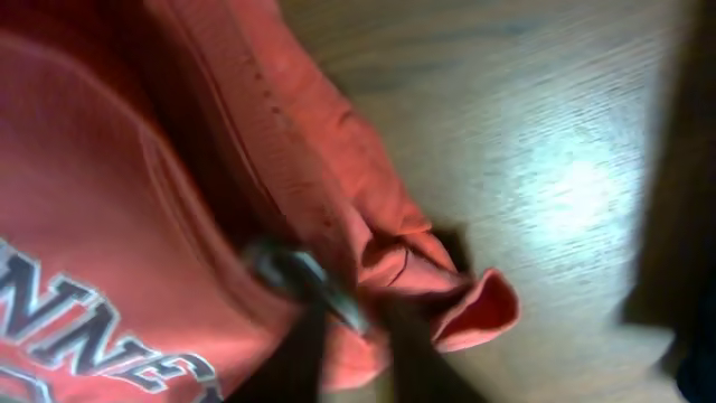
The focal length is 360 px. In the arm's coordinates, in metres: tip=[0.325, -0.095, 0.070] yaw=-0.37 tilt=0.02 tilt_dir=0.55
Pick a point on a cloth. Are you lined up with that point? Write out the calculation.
Cloth: pixel (187, 144)
Spot straight below the gripper: (353, 223)
Gap right in the picture ≈ -0.070 m
Gap up in the picture ≈ 0.030 m
Picture right, in the arm's axes = (cos(yaw), sin(yaw)) = (cos(-0.37), sin(-0.37)) = (0.932, -0.362)
Picture up, in the arm's axes = (-sin(yaw), cos(yaw)) = (0.362, 0.932)
Move = gap right · picture right + gap up · picture up = -0.070 · (0.932, -0.362) + 0.030 · (0.362, 0.932) = (-0.054, 0.053) m
New position = tip + move = (0.325, -0.095) + (-0.054, 0.053) = (0.271, -0.042) m
Distance to move = √((-0.054)² + 0.053²) = 0.076 m
Lined up (within 0.02 m)? 0.076 ≥ 0.02, so no
